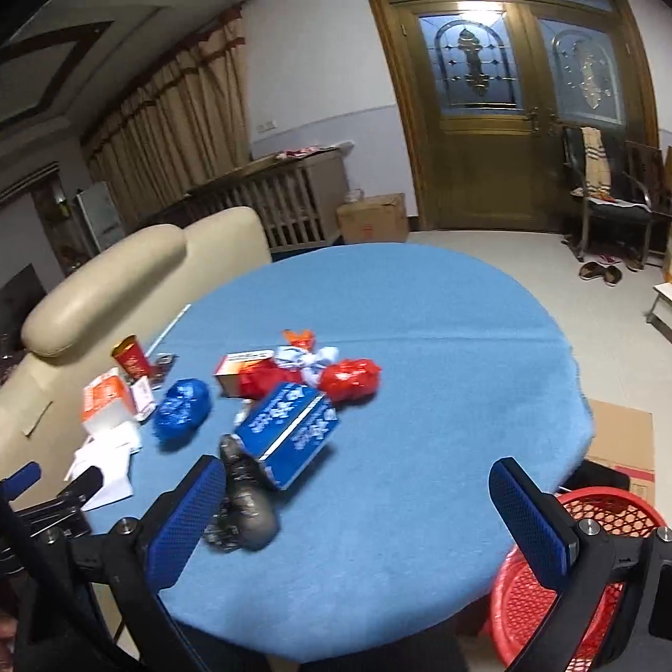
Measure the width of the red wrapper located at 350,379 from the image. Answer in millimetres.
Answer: 47 millimeters
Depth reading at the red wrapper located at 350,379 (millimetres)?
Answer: 363 millimeters
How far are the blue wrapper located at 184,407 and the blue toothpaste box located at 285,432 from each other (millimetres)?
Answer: 197 millimeters
